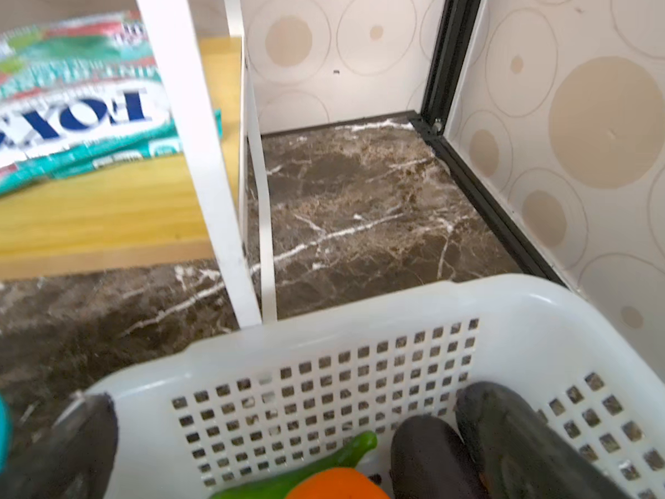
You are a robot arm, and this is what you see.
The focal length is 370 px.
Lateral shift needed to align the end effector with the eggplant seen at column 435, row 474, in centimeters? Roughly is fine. Approximately 7 centimeters to the right.
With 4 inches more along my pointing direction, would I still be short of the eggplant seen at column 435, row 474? Nope.
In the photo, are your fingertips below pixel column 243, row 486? Nope.
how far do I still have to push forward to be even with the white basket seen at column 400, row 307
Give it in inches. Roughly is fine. Around 3 inches to go.
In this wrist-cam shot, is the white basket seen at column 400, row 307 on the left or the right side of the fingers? right
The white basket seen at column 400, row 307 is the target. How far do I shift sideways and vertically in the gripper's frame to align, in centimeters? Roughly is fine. You'd move 5 centimeters to the right and 4 centimeters down.
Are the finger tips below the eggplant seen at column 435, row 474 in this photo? Nope.
